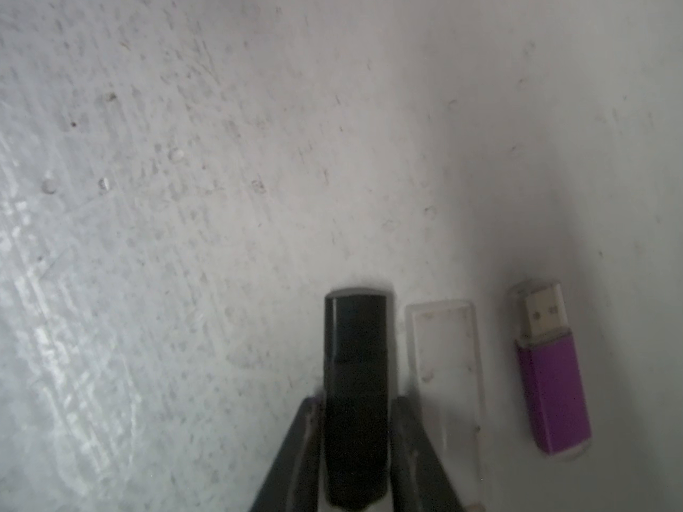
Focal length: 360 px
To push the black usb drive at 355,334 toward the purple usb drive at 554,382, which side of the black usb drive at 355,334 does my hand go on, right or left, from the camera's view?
Left.
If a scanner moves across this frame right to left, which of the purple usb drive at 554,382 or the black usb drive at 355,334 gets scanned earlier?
The purple usb drive.
